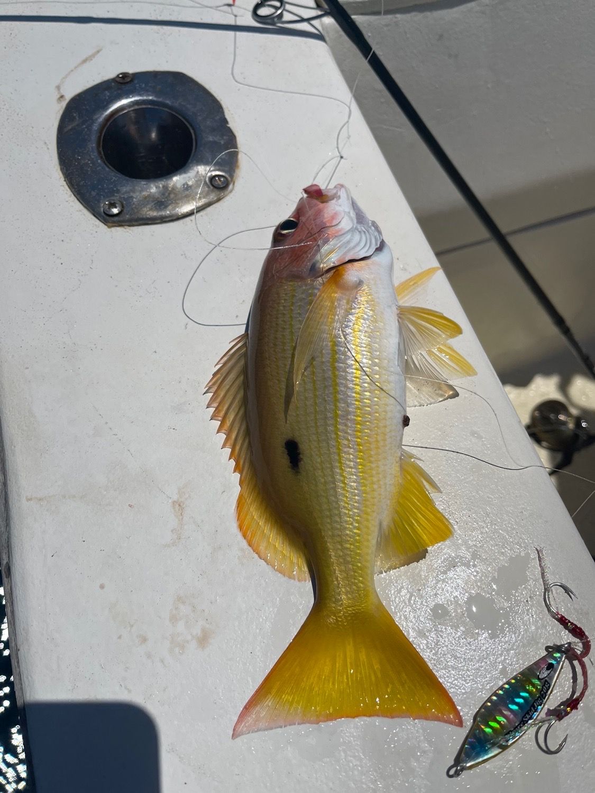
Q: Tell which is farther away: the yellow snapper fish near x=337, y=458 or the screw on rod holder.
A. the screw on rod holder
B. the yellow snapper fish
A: A
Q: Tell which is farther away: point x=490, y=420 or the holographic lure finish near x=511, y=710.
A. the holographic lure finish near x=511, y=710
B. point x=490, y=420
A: B
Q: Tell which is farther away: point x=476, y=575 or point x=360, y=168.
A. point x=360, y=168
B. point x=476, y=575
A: A
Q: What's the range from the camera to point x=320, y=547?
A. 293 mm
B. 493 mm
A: A
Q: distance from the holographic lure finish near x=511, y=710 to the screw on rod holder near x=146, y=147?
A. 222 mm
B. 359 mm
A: B
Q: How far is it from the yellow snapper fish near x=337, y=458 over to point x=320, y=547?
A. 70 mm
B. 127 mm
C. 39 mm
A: C
